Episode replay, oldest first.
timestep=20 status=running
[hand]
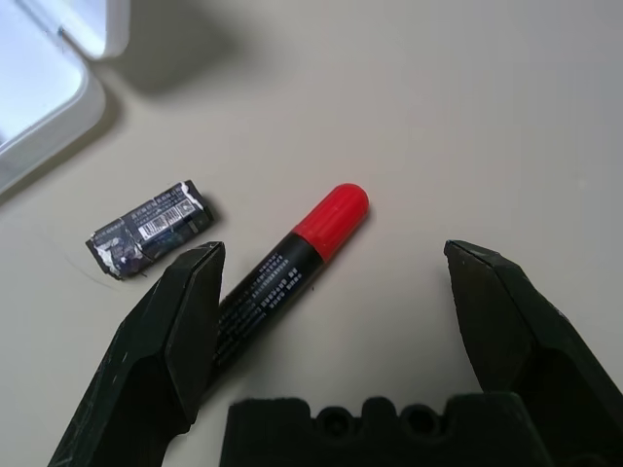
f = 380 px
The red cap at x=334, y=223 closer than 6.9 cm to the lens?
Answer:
No.
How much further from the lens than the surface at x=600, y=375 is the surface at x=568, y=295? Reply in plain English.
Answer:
The depth of the surface at x=568, y=295 minus the depth of the surface at x=600, y=375 comes out to 8.0 cm.
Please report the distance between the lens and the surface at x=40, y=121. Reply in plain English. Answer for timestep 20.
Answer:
The surface at x=40, y=121 is at a depth of 14.6 cm.
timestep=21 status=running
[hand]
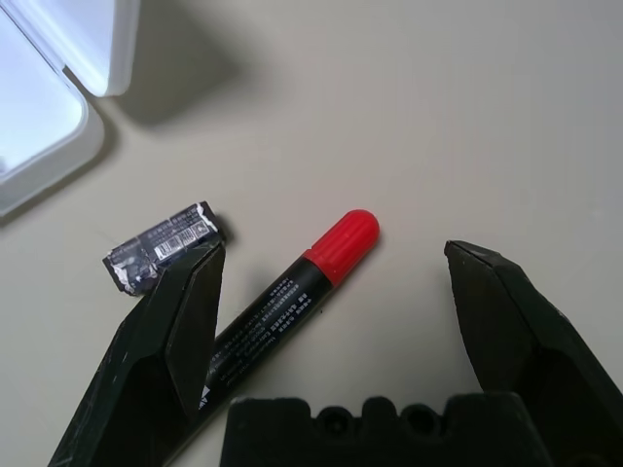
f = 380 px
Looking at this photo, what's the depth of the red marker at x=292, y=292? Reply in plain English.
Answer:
By my estimate, the red marker at x=292, y=292 is 13.8 cm from the camera.
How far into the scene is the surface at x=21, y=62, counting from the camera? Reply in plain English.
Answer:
In this image, the depth of the surface at x=21, y=62 is roughly 16.8 cm.
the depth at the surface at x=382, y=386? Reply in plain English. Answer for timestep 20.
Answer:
By my estimate, the surface at x=382, y=386 is 13.5 cm from the camera.
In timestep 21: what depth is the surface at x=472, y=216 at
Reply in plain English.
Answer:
The surface at x=472, y=216 lies at roughly 16.2 cm from the camera.
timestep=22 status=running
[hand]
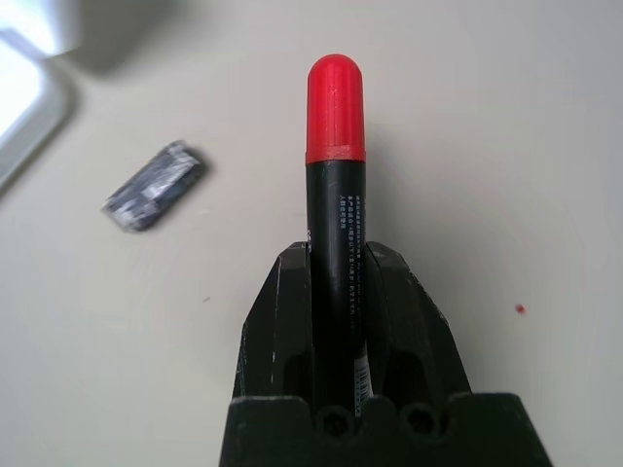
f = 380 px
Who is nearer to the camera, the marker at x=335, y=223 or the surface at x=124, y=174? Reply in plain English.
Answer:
In the comparison between the marker at x=335, y=223 and the surface at x=124, y=174, the closer to the camera is the marker at x=335, y=223.
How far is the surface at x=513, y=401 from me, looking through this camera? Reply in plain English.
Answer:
Seen from the camera, the surface at x=513, y=401 lies at a depth of 6.1 cm.
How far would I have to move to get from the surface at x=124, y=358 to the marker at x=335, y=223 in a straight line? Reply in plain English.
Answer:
The distance separating the surface at x=124, y=358 and the marker at x=335, y=223 is roughly 11.9 cm.
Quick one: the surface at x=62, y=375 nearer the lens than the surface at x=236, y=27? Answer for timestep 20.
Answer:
Yes.
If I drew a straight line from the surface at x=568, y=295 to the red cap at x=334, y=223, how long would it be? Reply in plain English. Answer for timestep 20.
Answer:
Going straight from the surface at x=568, y=295 to the red cap at x=334, y=223 covers 9.6 cm.
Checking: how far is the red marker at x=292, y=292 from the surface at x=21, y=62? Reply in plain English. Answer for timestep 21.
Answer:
The 3D distance between the red marker at x=292, y=292 and the surface at x=21, y=62 comes to 15.6 cm.
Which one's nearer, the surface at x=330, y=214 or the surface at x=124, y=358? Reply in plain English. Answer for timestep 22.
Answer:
Of the surface at x=124, y=358 and the surface at x=330, y=214, the one nearer the lens is the surface at x=330, y=214.
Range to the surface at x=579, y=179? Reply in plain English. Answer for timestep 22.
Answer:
The distance between the lens and the surface at x=579, y=179 is 18.9 cm.
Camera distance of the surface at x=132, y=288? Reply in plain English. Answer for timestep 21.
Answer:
The estimated depth of the surface at x=132, y=288 from the camera is 13.8 cm.
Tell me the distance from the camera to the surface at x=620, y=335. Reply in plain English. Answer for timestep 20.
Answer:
In camera coordinates, the surface at x=620, y=335 has a depth of 14.4 cm.
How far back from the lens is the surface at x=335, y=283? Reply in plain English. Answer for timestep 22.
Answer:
Looking through the camera, the surface at x=335, y=283 is about 10.7 cm away.
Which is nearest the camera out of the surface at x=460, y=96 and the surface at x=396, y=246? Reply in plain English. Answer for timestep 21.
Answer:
Depth-wise, of the surface at x=460, y=96 and the surface at x=396, y=246, the nearer is the surface at x=396, y=246.
